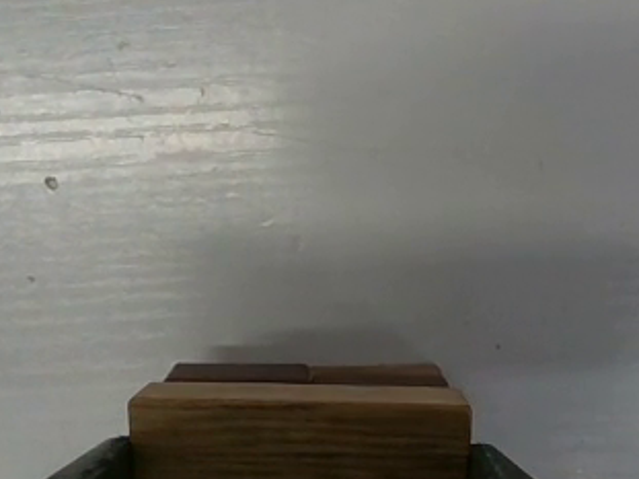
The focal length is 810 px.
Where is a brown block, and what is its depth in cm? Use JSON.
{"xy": [298, 473], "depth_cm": 14.0}
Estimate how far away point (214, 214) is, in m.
0.186
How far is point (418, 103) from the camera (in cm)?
17.9
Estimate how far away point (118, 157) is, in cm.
18.2
